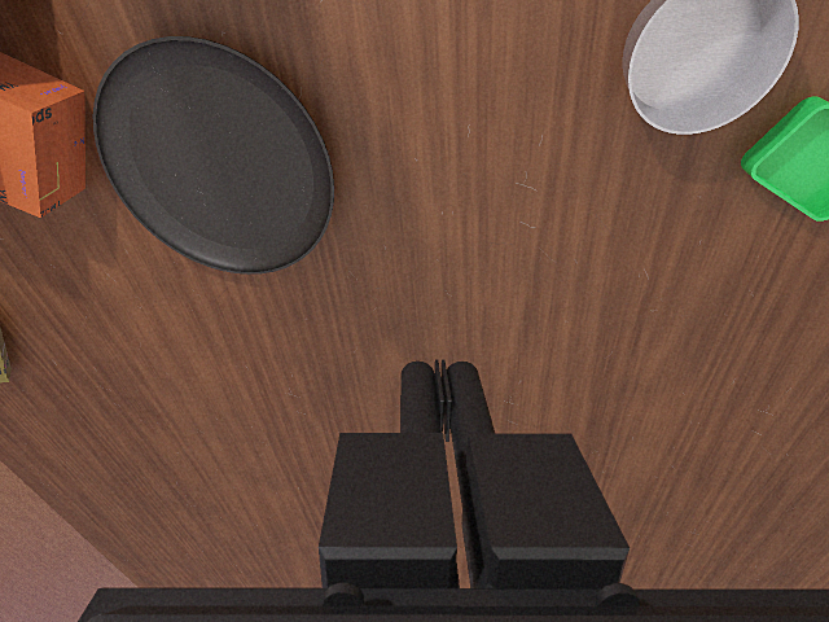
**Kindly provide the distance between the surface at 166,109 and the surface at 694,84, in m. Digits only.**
0.316

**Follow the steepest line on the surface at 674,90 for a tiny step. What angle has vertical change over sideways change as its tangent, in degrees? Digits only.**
0

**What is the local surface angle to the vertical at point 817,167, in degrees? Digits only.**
90

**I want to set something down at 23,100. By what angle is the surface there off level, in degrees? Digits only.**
89

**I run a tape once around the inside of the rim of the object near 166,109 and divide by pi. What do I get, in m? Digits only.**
0.160

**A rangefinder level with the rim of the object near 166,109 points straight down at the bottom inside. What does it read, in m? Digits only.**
0.011

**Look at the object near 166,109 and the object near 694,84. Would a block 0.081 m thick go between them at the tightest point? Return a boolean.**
true

